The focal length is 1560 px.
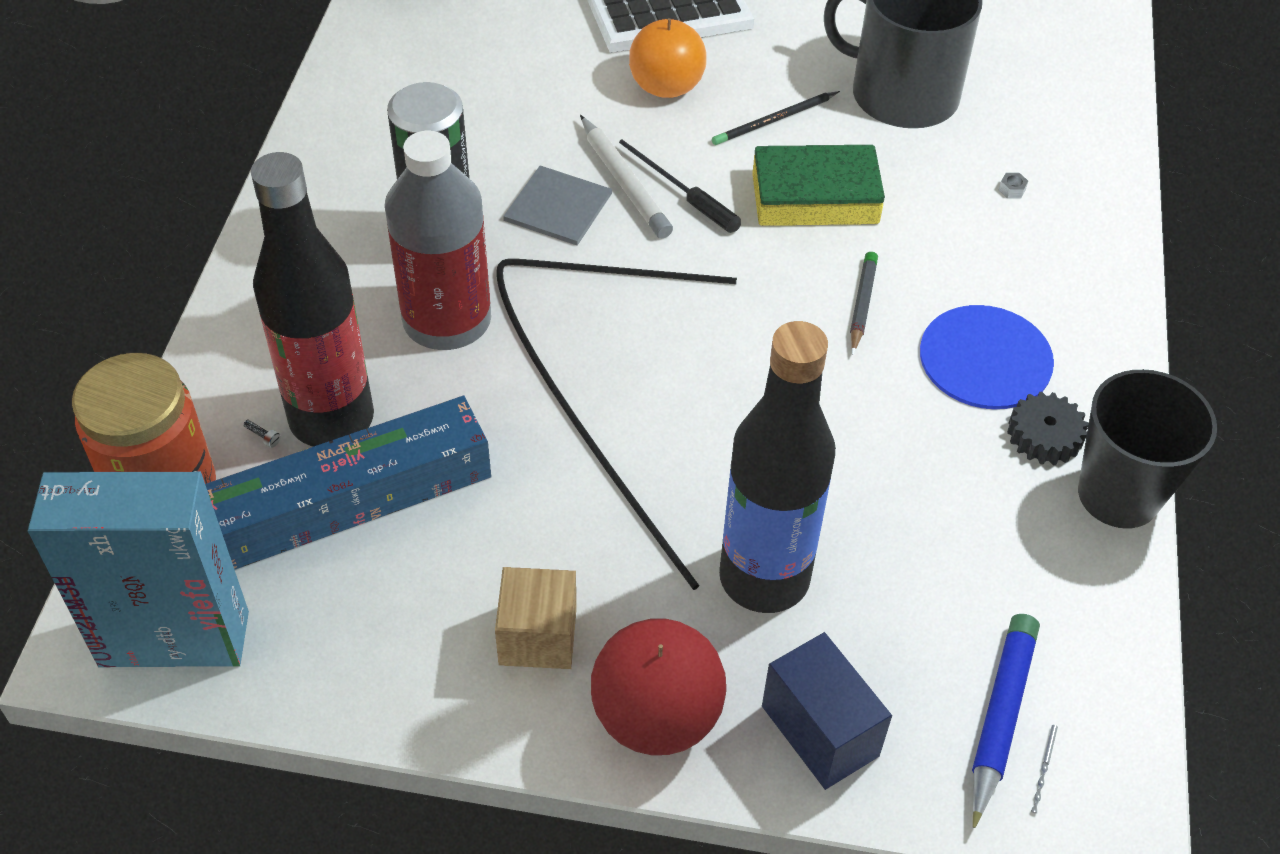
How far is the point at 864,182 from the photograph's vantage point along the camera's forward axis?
47.61 inches

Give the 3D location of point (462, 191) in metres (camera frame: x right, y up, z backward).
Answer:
(-0.119, 0.158, -1.047)

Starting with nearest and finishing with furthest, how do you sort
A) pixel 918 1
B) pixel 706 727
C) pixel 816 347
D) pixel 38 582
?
pixel 816 347 < pixel 706 727 < pixel 918 1 < pixel 38 582

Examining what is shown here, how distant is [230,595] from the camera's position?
0.948 metres

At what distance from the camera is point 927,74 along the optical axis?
1248 millimetres

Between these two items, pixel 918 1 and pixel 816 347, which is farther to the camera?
pixel 918 1

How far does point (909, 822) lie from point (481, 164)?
0.626 meters

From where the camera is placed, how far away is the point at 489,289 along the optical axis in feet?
3.848

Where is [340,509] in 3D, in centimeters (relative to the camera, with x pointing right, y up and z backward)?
(-19.5, -5.4, -101.8)

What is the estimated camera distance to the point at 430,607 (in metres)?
1.003

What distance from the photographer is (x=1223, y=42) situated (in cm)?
252.7

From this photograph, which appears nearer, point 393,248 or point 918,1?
point 393,248

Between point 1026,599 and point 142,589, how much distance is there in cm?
54.9

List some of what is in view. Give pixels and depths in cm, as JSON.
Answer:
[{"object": "box", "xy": [141, 567], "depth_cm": 88.2}, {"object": "bottle", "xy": [438, 247], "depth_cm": 105.2}]

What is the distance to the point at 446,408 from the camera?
104.9cm

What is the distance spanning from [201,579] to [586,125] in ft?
1.785

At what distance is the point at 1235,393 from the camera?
207.6 centimetres

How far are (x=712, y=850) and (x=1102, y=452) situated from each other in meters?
0.832
